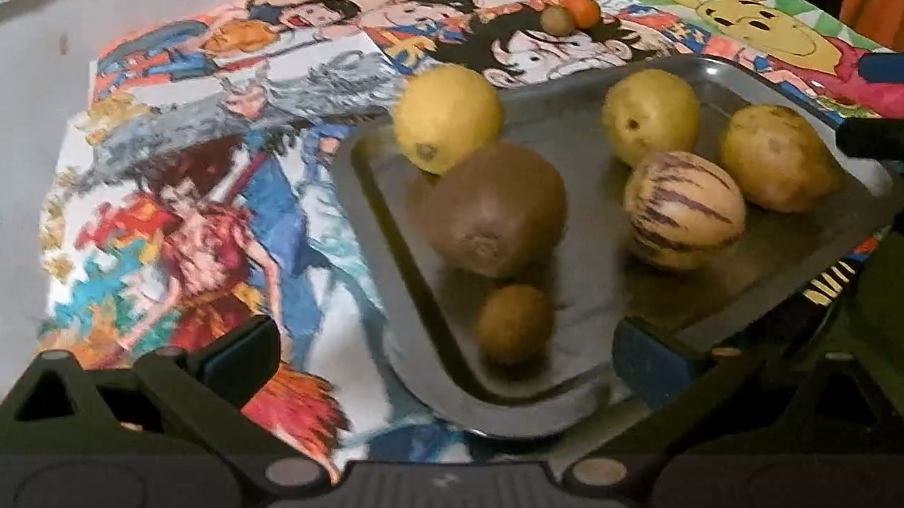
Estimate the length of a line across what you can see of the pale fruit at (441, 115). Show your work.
True size ≈ 5.6 cm
Edge pixels: (398, 144), (489, 84)
Size in the image = √((489 - 398)² + (144 - 84)²) = 109 px
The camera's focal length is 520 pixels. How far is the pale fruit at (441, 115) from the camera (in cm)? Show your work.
Distance from the camera = focal length · true size / size in the image = 520 · 5.6 / 109 = 26.7 cm
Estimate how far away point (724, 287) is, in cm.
20.9
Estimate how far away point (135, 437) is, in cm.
5.7
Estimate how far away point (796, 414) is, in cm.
6.2
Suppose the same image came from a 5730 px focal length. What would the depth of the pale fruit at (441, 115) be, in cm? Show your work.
Distance from the camera = focal length · true size / size in the image = 5730 · 5.6 / 109 = 294.4 cm
